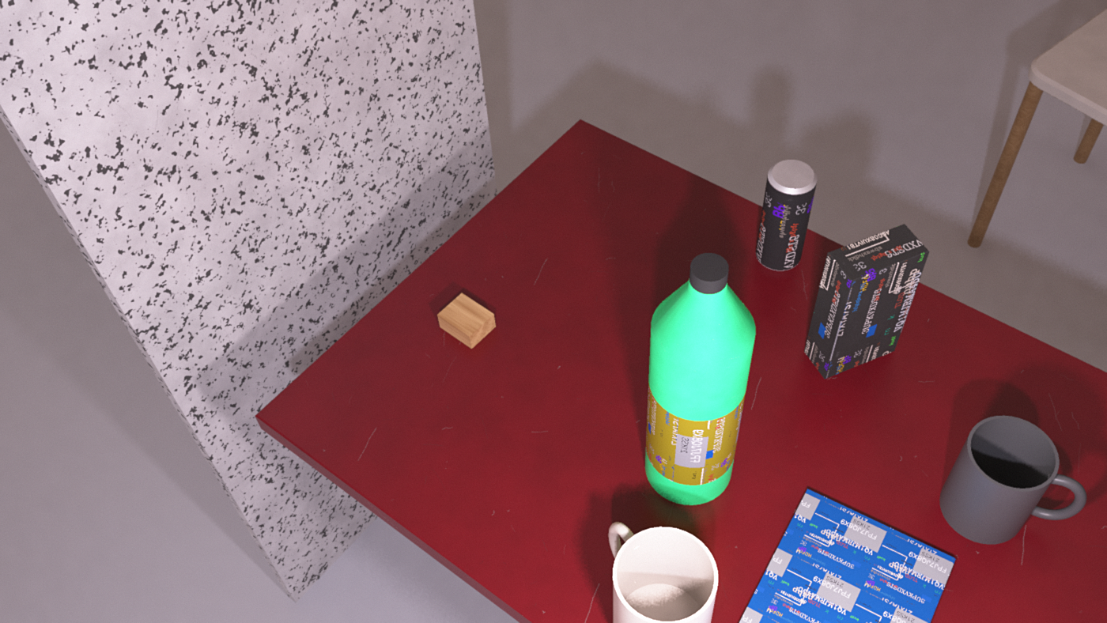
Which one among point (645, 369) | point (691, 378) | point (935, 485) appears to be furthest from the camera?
point (645, 369)

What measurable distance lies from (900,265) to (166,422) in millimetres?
1511

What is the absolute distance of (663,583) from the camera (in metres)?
0.988

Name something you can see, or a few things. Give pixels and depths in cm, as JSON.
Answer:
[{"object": "box", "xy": [864, 300], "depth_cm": 103.5}, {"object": "mug", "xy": [1010, 465], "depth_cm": 101.5}]

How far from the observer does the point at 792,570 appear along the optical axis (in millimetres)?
985

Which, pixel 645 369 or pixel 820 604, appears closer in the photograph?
pixel 820 604

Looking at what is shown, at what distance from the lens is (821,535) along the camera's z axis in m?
1.005

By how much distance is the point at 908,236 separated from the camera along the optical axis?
1.030 m

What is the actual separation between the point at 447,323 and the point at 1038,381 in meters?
0.640

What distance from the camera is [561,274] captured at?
1237 millimetres

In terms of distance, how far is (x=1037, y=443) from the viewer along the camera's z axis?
38.06 inches

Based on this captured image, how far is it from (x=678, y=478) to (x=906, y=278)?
30.2cm

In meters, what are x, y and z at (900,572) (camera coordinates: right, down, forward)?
(0.324, 0.243, 0.979)

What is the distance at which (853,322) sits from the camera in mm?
1061

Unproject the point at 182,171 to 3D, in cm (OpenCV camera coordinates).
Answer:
(-40.2, -15.2, 113.5)

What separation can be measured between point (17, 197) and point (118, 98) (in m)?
1.641

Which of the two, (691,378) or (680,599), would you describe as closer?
(691,378)

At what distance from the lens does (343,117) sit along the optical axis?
1.305 meters
